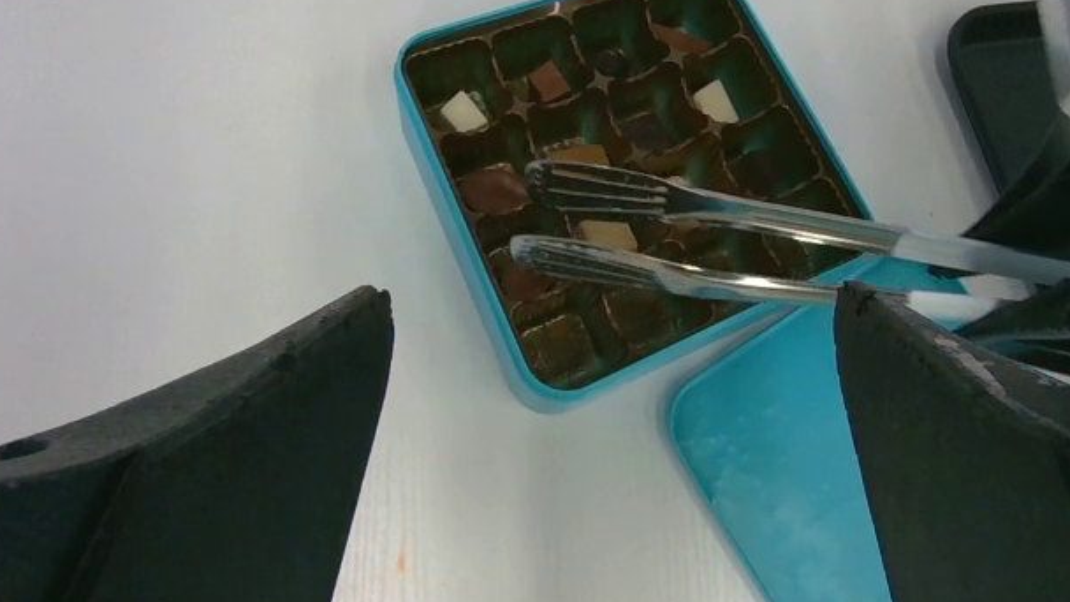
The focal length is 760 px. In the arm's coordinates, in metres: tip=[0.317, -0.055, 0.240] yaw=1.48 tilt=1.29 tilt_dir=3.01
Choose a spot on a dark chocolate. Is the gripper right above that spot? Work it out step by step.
Dark chocolate: at (491, 190)
Where the gripper would land: (537, 431)
Offset right in the picture ≈ -0.028 m
Offset up in the picture ≈ 0.110 m
Picture right, in the arm's axes = (cos(yaw), sin(yaw)) = (cos(1.48), sin(1.48)) = (0.091, 0.996)
Picture up, in the arm's axes = (-sin(yaw), cos(yaw)) = (-0.996, 0.091)
Move = offset right * picture right + offset up * picture up = -0.028 * (0.091, 0.996) + 0.110 * (-0.996, 0.091) = (-0.112, -0.018) m
New position = tip + move = (0.317, -0.055) + (-0.112, -0.018) = (0.205, -0.073) m
Distance to move = sqrt((-0.112)^2 + (-0.018)^2) = 0.113 m
Lined up (within 0.02 m)? 0.113 >= 0.02, so no
